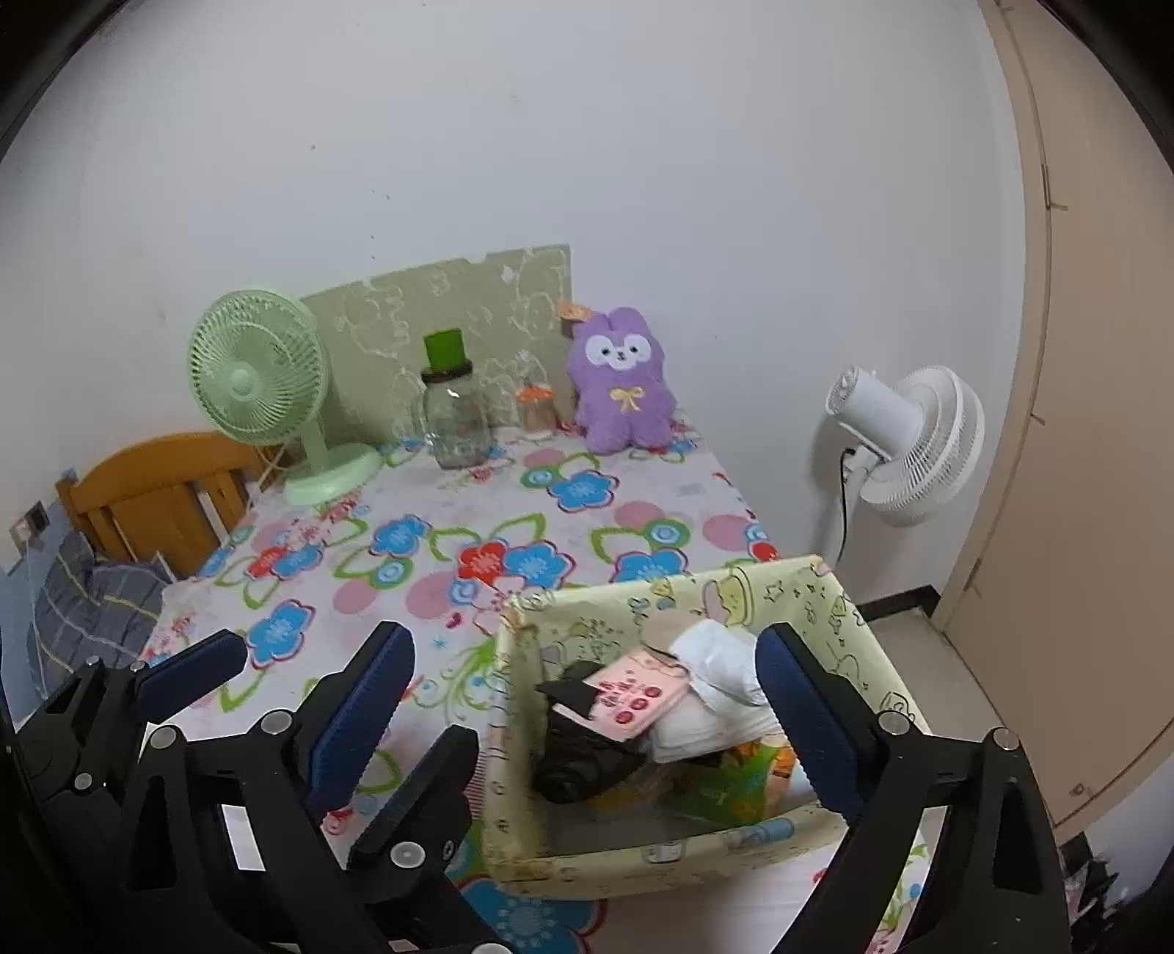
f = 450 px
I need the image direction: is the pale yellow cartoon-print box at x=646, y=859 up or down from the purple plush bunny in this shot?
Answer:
down
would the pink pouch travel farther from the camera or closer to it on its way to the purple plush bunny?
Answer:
farther
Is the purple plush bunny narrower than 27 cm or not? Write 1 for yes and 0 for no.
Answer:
1
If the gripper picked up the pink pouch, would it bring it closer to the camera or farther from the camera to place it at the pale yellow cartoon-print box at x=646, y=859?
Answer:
closer
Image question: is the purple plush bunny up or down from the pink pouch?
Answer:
up
